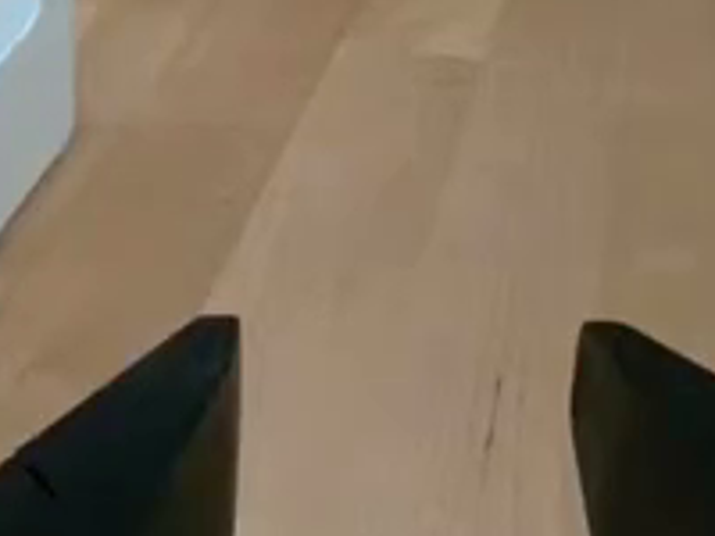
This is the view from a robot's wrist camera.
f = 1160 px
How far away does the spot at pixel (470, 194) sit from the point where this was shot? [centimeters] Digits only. 32.7
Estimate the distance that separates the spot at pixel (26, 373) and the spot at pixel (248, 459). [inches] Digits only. 2.3
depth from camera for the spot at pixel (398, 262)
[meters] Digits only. 0.306
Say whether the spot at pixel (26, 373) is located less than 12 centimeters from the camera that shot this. no
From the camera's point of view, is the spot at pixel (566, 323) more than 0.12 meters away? yes
